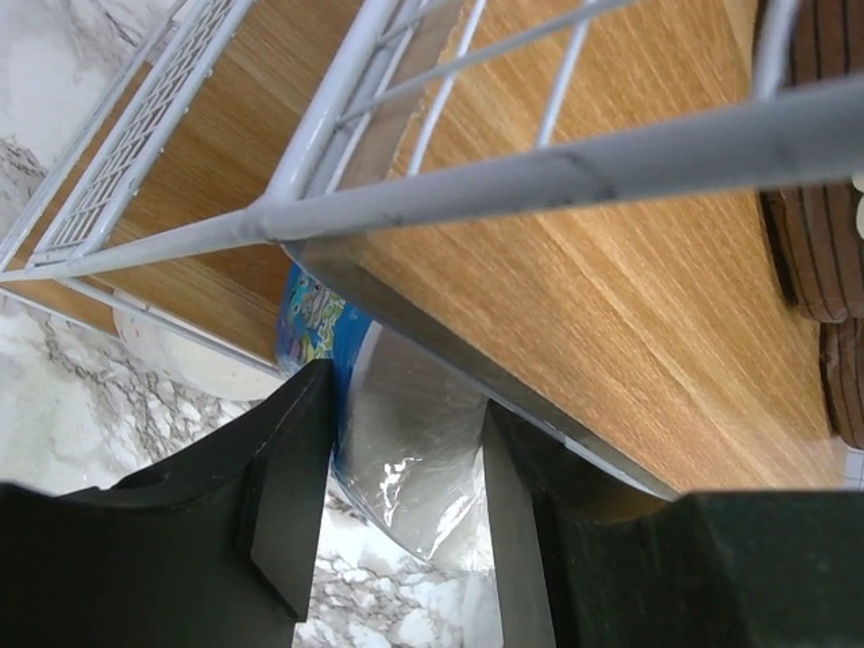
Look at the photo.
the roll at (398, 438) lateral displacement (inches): 0.1 left
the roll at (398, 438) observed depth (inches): 5.0
